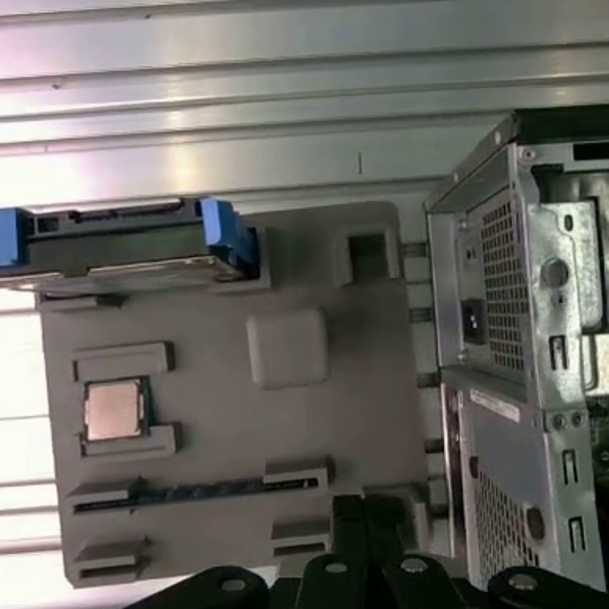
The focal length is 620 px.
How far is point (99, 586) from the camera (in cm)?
33.9
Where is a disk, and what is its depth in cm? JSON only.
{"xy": [79, 237], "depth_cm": 22.2}
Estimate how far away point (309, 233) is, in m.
0.372
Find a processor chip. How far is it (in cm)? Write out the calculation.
Location: (113, 410)
Opposite edges: (85, 410), (143, 410)
Size in pixels = 143 - 85 = 58 px
Physical size ~ 3.3 cm
Depth = focal length * physical size / size in pixels = 620 * 3.3 / 58 = 35.3 cm
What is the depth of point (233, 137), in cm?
38.3
